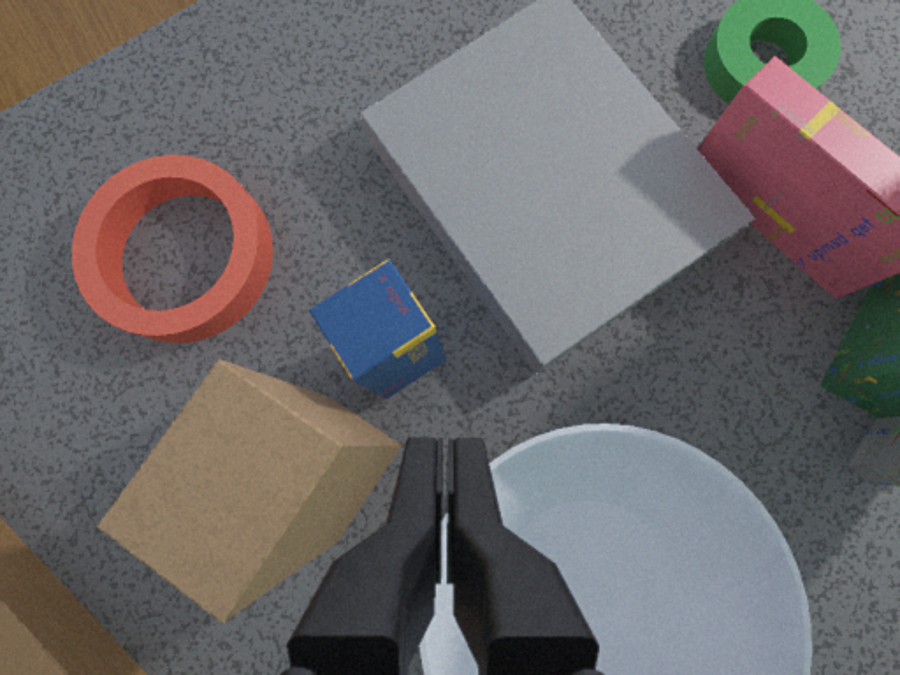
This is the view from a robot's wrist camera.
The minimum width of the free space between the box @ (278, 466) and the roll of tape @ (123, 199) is 6.9 centimeters.
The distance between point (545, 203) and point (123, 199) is 23.2 centimeters.
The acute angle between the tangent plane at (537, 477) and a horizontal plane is 39°.
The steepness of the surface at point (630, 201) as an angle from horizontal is 0°.
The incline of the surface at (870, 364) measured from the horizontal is 90°.
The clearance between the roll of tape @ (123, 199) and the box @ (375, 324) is 6.3 centimeters.
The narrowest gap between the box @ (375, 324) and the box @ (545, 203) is 3.6 centimeters.
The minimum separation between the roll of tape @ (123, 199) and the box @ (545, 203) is 7.5 centimeters.
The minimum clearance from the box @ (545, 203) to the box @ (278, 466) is 8.2 centimeters.
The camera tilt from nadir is 11°.
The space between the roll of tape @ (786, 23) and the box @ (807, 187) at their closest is 2.7 centimeters.
